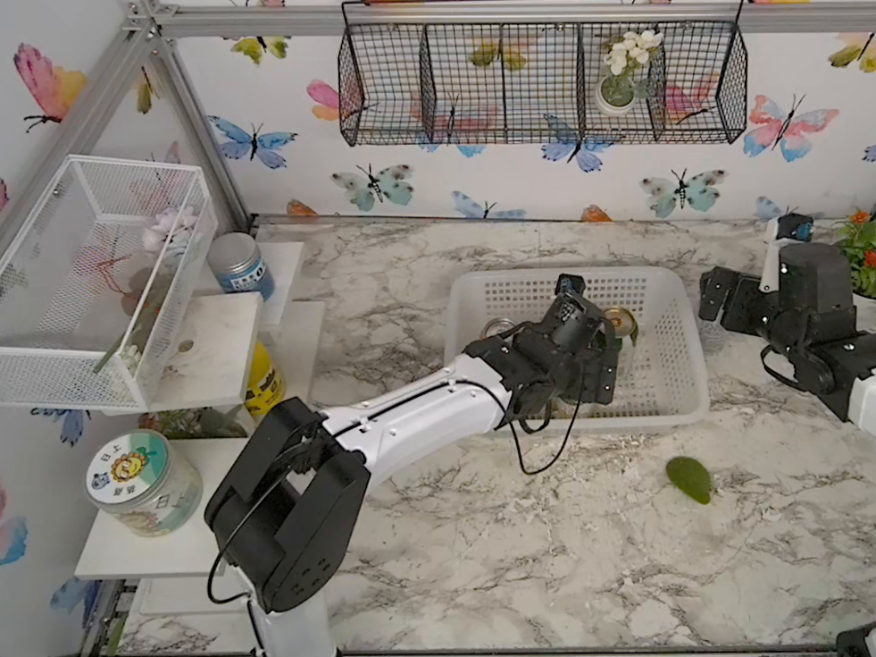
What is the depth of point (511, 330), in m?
0.711
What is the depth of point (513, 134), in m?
0.980
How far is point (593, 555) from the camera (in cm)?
86.0
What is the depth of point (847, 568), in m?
0.851
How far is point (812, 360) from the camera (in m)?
0.633
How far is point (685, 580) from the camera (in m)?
0.840
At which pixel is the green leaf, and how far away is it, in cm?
(693, 480), 91.1 cm
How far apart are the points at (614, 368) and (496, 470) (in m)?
0.244
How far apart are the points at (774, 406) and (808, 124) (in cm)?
46.8
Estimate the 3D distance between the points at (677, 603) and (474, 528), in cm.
26.8
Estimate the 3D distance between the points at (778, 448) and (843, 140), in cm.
53.5
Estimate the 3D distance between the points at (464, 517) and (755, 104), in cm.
77.5
